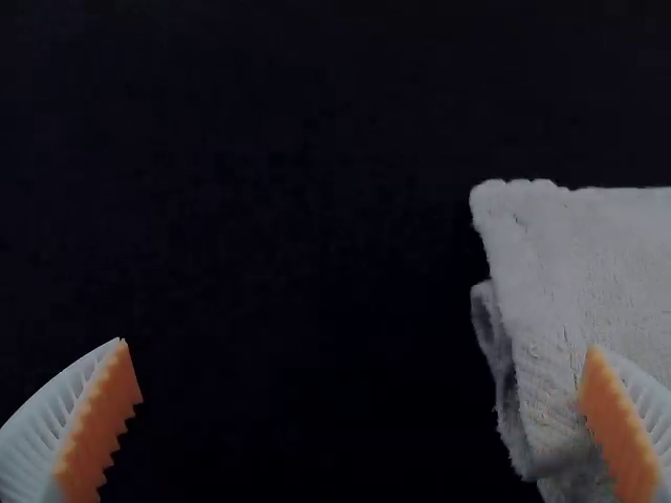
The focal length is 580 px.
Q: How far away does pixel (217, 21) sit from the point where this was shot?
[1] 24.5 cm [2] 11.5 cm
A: [1] 24.5 cm
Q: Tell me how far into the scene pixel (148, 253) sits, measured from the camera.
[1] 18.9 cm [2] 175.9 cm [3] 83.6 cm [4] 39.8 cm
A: [1] 18.9 cm
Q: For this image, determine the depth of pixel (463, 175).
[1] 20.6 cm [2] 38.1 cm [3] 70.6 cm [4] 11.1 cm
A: [1] 20.6 cm
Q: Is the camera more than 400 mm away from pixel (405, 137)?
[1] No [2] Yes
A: [1] No
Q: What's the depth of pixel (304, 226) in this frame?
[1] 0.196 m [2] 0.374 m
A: [1] 0.196 m
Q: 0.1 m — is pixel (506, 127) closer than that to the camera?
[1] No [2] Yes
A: [1] No
